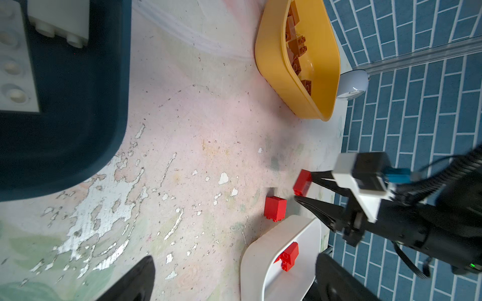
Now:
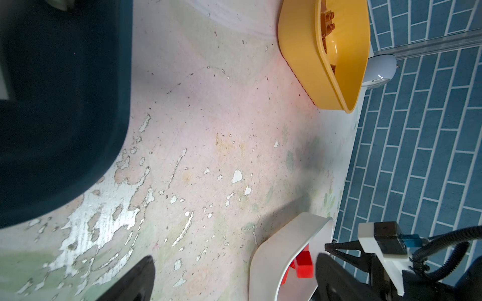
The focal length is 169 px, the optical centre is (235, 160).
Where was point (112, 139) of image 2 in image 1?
[114, 137]
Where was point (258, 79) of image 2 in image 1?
[239, 94]
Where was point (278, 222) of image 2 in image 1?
[267, 224]
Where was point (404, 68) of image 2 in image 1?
[381, 81]
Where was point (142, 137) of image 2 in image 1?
[138, 143]
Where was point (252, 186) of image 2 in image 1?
[239, 188]
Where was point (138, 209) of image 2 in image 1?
[134, 204]
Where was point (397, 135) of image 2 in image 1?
[380, 142]
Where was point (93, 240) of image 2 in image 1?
[94, 229]
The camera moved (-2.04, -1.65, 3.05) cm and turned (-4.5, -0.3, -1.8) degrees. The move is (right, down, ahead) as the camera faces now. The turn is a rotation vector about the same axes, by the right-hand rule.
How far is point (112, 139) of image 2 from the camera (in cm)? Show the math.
Match in image 1: (114, 137)
Lens distortion: small
Without the rotation = (114, 137) rotated by (4.5, 0.3, 1.8) degrees = (115, 120)
Parallax in y = 120 - 139 = -19 px
Pixels from centre = 120 - 160 = -40 px
Depth = (focal length * move down - pixels from centre * move ahead) / parallax = (169 * (-1.65) - (-40) * 3.05) / (-19) = (-278.85 - (-122)) / (-19) = -156.85 / (-19) = 8.3 cm
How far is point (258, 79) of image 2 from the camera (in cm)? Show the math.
Match in image 1: (239, 94)
Lens distortion: small, but non-square pixels can throw off triangulation
Depth by eye ~ 23.6 cm
